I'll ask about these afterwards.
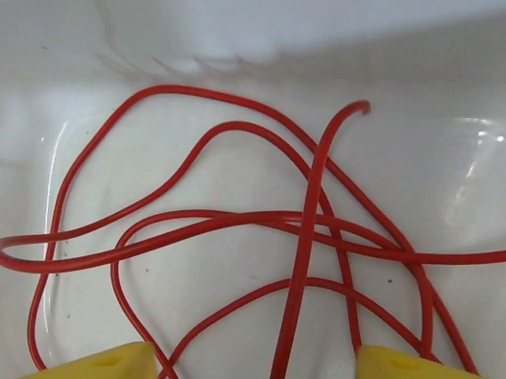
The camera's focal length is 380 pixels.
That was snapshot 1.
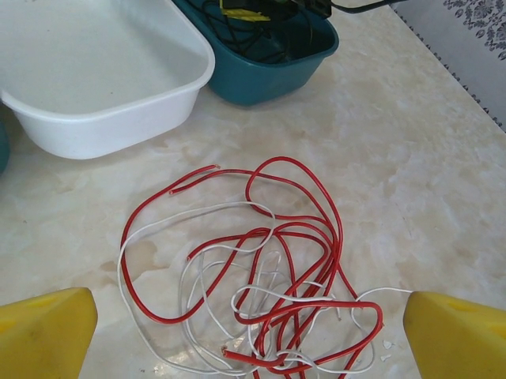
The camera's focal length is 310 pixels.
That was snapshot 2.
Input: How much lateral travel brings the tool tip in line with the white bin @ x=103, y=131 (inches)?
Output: left by 4.0 inches
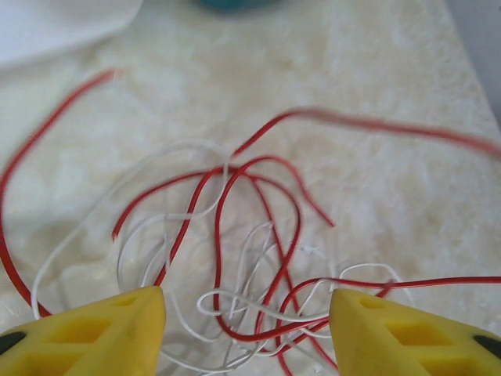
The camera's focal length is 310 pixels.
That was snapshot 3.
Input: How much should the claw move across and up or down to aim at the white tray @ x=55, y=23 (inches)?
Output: left by 3.3 inches and up by 3.1 inches
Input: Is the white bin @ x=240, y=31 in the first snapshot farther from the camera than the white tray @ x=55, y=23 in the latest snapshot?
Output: no
